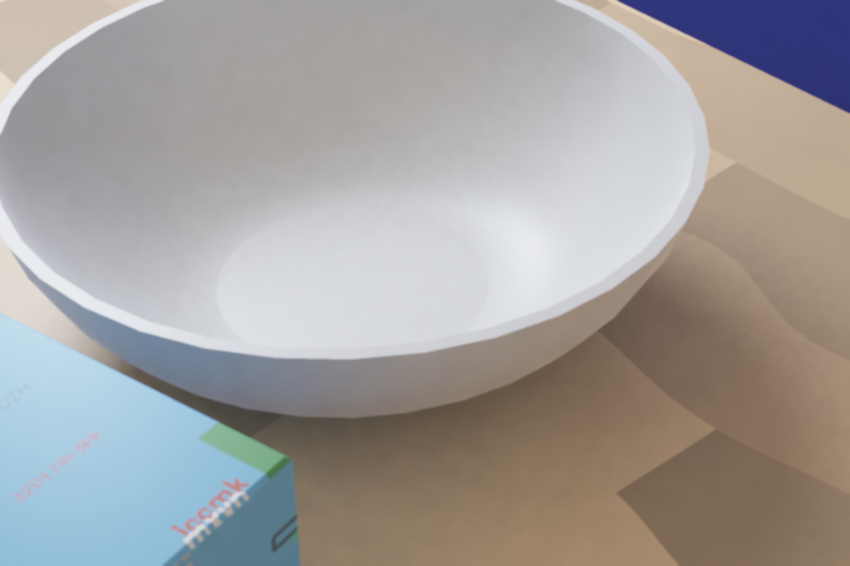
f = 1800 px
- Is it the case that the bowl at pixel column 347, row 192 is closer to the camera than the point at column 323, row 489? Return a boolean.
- False
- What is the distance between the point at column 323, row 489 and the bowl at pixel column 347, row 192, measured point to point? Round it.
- I get 10 cm.
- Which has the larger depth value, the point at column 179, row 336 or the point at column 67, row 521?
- The point at column 179, row 336 is deeper.
